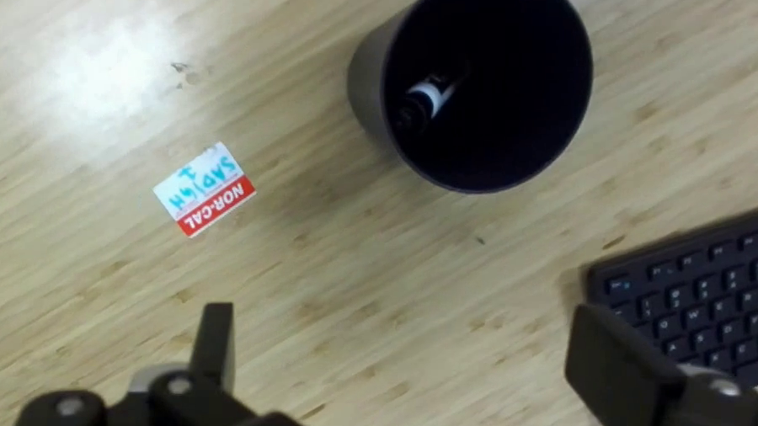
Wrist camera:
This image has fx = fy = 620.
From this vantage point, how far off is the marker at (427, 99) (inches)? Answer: 10.9 inches
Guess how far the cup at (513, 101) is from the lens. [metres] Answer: 0.297 metres
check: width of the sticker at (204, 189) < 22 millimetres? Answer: No
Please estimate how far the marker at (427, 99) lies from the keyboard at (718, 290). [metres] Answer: 0.280 metres
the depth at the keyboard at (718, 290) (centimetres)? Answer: 41.5 centimetres
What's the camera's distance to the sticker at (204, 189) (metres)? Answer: 0.368 metres
